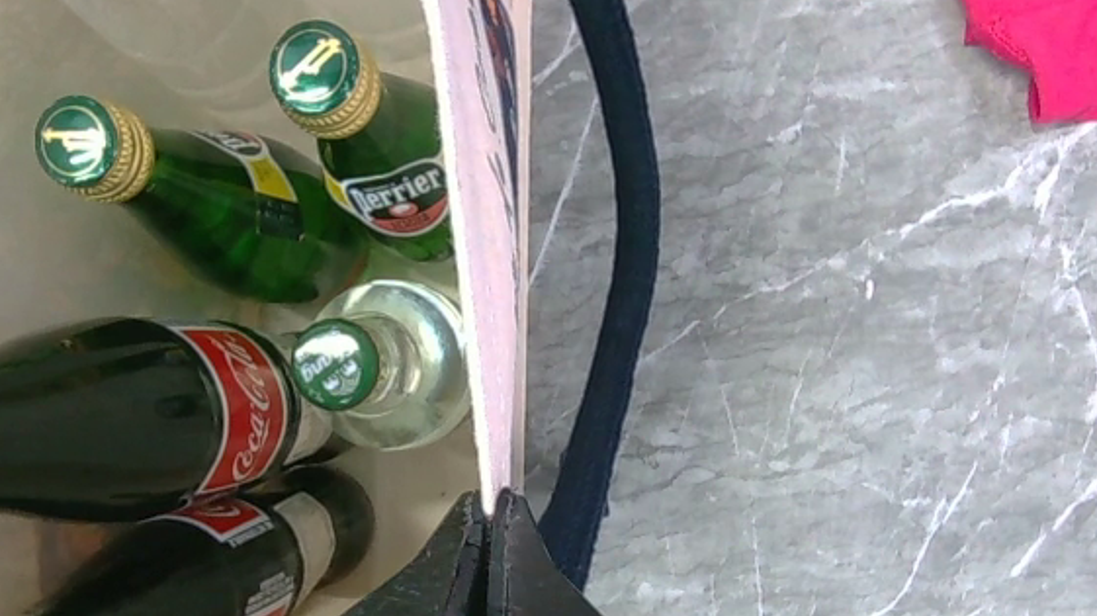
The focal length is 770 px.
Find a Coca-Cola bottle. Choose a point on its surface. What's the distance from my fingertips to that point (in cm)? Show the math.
Where the fingertips would meet: at (493, 510), depth ≈ 14.9 cm
Coca-Cola bottle: at (124, 419), depth ≈ 20.0 cm
Forward = object depth − fingertip depth = 20.0 − 14.9 = 5.1 cm
Right of the fingertips ≈ -9.9 cm
Down from the fingertips ≈ -1.7 cm
Distance = √(forward² + right² + down²) = √(5.1² + (-9.9)² + (-1.7)²) = 11.3 cm
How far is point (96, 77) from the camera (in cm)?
25.9
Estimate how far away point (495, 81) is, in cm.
16.2
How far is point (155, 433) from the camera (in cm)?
20.8
